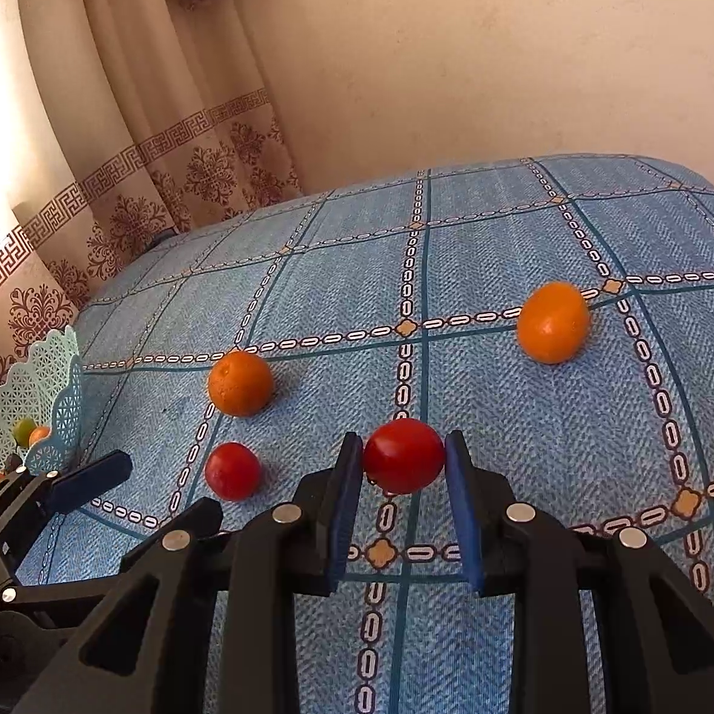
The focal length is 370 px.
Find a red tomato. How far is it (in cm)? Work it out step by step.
Position in the image: (405, 452)
Endpoints: (381, 486), (427, 424)
Size in pixels = sqrt((427 - 381)^2 + (486 - 424)^2) = 77 px
Real size ≈ 2.6 cm
Depth = focal length * real size / size in pixels = 370 * 2.6 / 77 = 12.5 cm
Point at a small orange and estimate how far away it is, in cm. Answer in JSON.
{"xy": [553, 321], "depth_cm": 16.1}
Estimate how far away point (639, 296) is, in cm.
18.3
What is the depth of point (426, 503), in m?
0.147
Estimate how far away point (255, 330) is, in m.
0.258
